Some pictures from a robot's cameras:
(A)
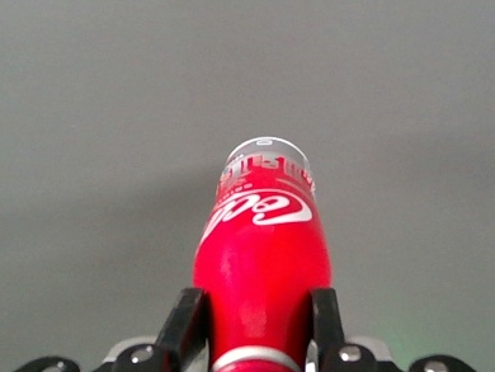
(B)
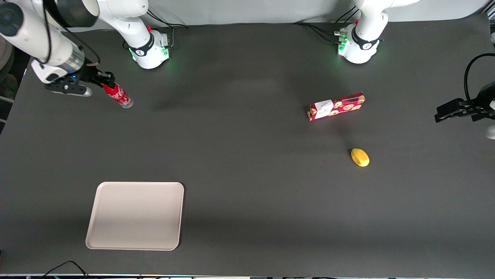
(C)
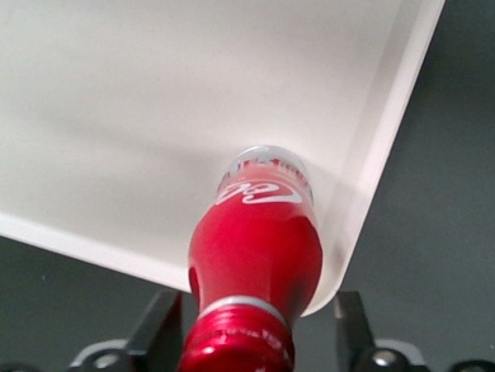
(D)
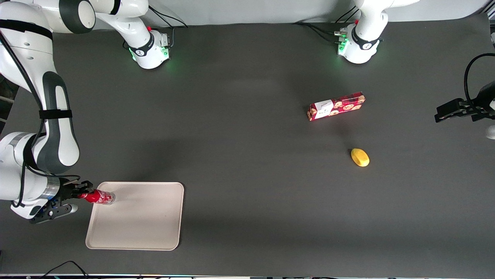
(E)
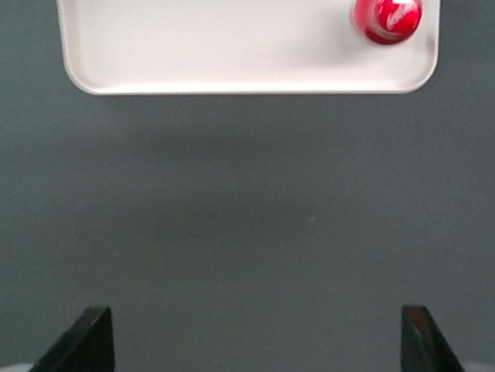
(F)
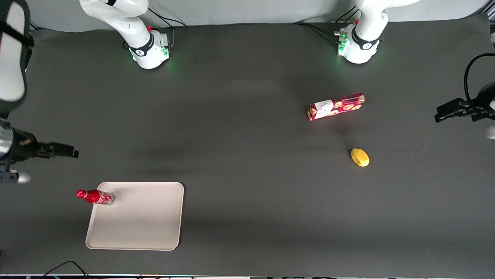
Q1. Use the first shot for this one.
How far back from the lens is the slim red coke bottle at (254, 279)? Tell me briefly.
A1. Looks like 15.7 centimetres.

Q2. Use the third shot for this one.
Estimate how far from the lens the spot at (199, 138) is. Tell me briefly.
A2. Roughly 29.0 centimetres.

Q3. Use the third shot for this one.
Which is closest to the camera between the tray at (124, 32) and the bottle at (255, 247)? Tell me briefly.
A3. The bottle, it seems.

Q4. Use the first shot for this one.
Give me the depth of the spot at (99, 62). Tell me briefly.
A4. About 44.0 centimetres.

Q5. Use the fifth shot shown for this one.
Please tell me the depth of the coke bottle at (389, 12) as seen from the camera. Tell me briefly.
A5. I'd estimate 29.7 centimetres.

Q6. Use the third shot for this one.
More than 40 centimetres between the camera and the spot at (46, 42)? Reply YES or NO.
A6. NO.

